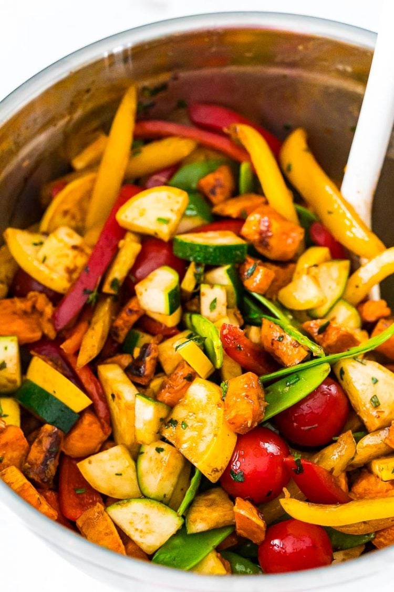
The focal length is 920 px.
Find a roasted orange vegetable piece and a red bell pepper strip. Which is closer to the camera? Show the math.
Roasted orange vegetable piece: at (244, 402), depth ≈ 33.2 cm
Red bell pepper strip: at (94, 264), depth ≈ 38.4 cm
Compare the depths: 33.2 < 38.4
Closer: roasted orange vegetable piece
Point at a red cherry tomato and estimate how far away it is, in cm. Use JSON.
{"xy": [257, 467], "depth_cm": 33.5}
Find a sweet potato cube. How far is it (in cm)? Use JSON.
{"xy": [272, 233], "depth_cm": 38.3}
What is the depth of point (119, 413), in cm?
36.3
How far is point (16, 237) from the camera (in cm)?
38.7
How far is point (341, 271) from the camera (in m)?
0.39
